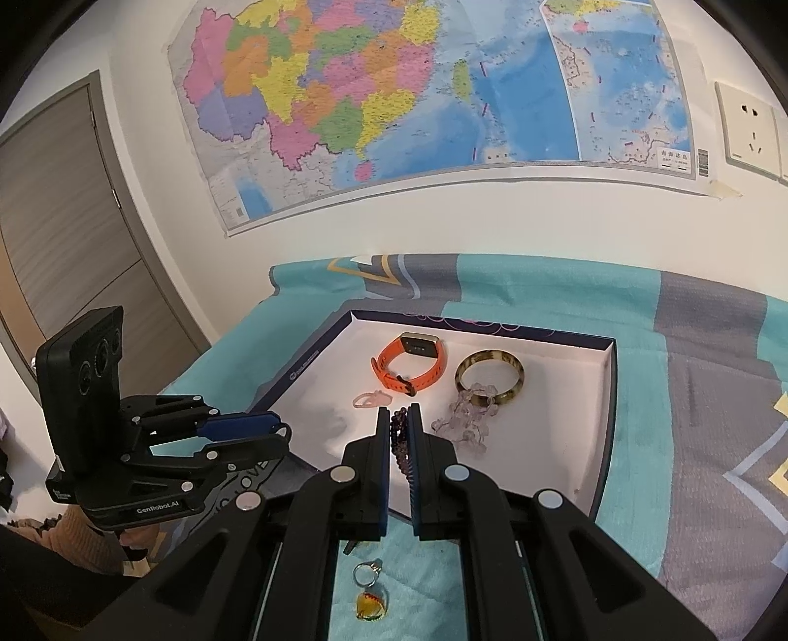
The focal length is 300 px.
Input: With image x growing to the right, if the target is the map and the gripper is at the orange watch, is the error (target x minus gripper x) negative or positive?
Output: Negative.
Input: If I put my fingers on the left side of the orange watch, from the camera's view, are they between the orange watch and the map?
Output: Yes.
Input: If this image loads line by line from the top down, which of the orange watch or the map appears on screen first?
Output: The map.
